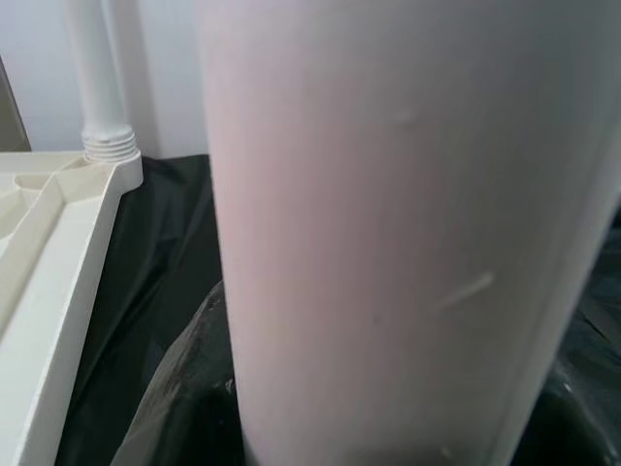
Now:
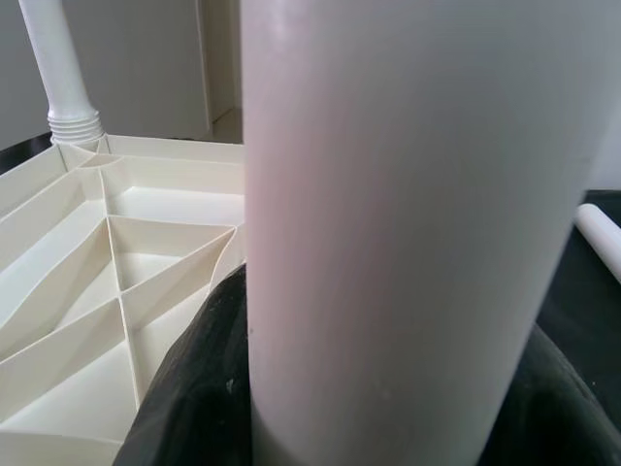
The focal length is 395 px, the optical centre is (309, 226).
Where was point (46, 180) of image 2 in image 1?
out of view
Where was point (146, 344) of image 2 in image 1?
out of view
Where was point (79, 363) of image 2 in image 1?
out of view
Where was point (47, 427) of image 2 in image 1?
out of view
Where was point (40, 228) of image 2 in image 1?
out of view
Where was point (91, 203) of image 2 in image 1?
out of view
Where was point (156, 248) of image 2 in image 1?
out of view
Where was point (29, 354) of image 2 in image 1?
out of view
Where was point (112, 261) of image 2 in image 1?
out of view
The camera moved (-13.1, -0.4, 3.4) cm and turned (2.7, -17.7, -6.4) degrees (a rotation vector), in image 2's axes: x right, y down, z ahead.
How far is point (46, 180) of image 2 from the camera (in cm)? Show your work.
In image 1: out of view, so can't triangulate
Depth by eye ≈ 38.3 cm
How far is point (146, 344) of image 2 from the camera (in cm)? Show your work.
In image 1: out of view, so can't triangulate
Depth by eye ≈ 22.9 cm
